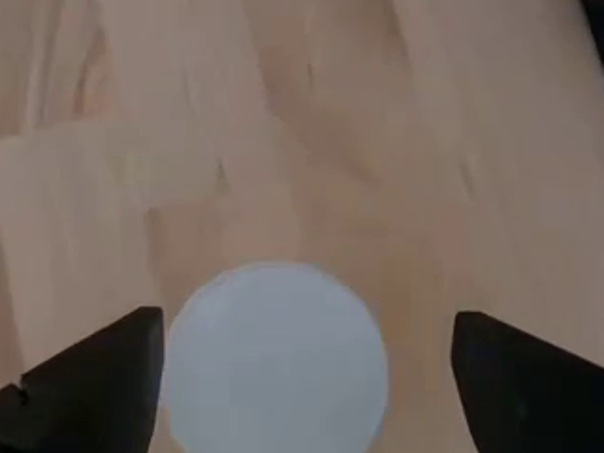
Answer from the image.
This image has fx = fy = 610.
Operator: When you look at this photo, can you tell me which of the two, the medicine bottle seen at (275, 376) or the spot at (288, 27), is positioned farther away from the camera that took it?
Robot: spot at (288, 27)
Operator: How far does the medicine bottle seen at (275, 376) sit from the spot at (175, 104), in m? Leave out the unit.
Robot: 0.107
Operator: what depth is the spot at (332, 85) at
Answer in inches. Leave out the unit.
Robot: 7.7
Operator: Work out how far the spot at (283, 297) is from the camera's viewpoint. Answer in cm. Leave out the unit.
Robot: 12.1
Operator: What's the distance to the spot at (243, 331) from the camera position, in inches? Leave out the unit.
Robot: 4.7
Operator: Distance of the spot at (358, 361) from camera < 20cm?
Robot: yes
